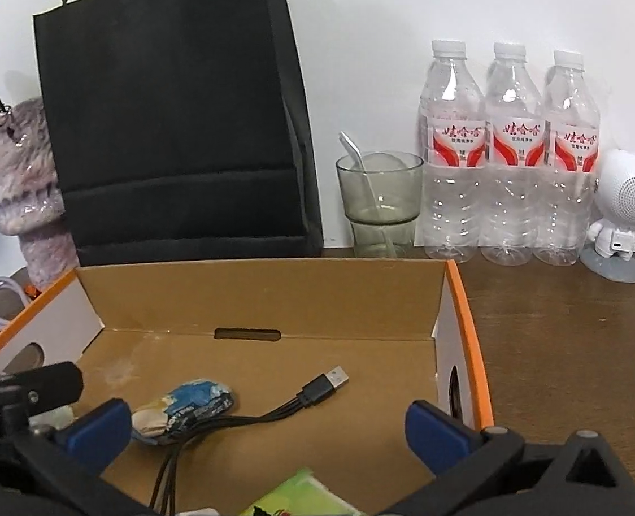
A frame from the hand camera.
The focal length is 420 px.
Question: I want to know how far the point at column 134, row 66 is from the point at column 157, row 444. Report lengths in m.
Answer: 0.314 metres

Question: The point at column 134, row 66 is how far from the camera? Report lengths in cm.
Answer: 32.6 centimetres

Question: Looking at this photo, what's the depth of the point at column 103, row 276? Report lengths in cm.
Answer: 34.3 centimetres

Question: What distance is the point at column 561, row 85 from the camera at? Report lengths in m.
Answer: 0.345 metres

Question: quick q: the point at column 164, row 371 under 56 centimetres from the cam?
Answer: Yes

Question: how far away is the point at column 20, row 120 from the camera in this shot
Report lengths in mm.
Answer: 358 millimetres

